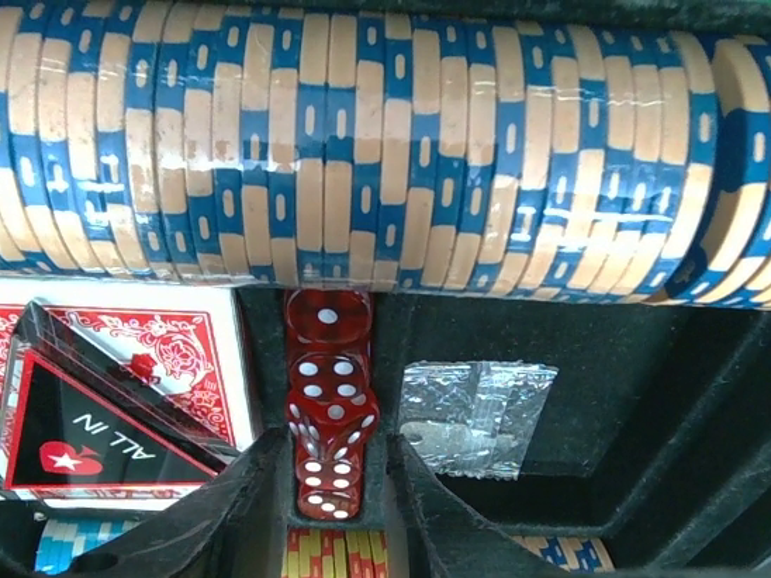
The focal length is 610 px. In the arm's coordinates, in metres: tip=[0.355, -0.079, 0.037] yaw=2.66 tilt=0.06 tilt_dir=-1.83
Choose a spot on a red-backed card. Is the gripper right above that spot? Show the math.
Red-backed card: at (200, 352)
Spot straight below the gripper: (336, 440)
Offset right in the picture ~ -0.029 m
Offset up in the picture ~ 0.031 m
Picture right, in the arm's axes = (cos(yaw), sin(yaw)) = (cos(2.66), sin(2.66)) = (-0.886, 0.463)
Picture up, in the arm's axes = (-sin(yaw), cos(yaw)) = (-0.463, -0.886)
Move = offset right * picture right + offset up * picture up = -0.029 * (-0.886, 0.463) + 0.031 * (-0.463, -0.886) = (0.011, -0.041) m
New position = tip + move = (0.355, -0.079) + (0.011, -0.041) = (0.366, -0.120) m
Length of the move = sqrt(0.011**2 + (-0.041)**2) = 0.042 m
Lined up (within 0.02 m)? 0.042 >= 0.02, so no
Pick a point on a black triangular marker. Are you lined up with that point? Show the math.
Black triangular marker: at (94, 436)
Spot straight below the gripper: (336, 440)
Offset right in the picture ~ -0.054 m
Offset up in the picture ~ 0.011 m
Picture right, in the arm's axes = (cos(yaw), sin(yaw)) = (cos(2.66), sin(2.66)) = (-0.886, 0.463)
Picture up, in the arm's axes = (-sin(yaw), cos(yaw)) = (-0.463, -0.886)
Move = offset right * picture right + offset up * picture up = -0.054 * (-0.886, 0.463) + 0.011 * (-0.463, -0.886) = (0.043, -0.035) m
New position = tip + move = (0.355, -0.079) + (0.043, -0.035) = (0.398, -0.114) m
Length of the move = sqrt(0.043**2 + (-0.035)**2) = 0.055 m
Lined up (within 0.02 m)? 0.055 >= 0.02, so no
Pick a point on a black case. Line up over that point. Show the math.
Black case: at (678, 380)
Spot straight below the gripper: (336, 440)
Offset right in the picture ~ 0.081 m
Offset up in the picture ~ 0.015 m
Picture right, in the arm's axes = (cos(yaw), sin(yaw)) = (cos(2.66), sin(2.66)) = (-0.886, 0.463)
Picture up, in the arm's axes = (-sin(yaw), cos(yaw)) = (-0.463, -0.886)
Move = offset right * picture right + offset up * picture up = 0.081 * (-0.886, 0.463) + 0.015 * (-0.463, -0.886) = (-0.079, 0.024) m
New position = tip + move = (0.355, -0.079) + (-0.079, 0.024) = (0.276, -0.055) m
Length of the move = sqrt((-0.079)**2 + 0.024**2) = 0.083 m
Lined up before moving (within 0.02 m)? 0.083 >= 0.02, so no
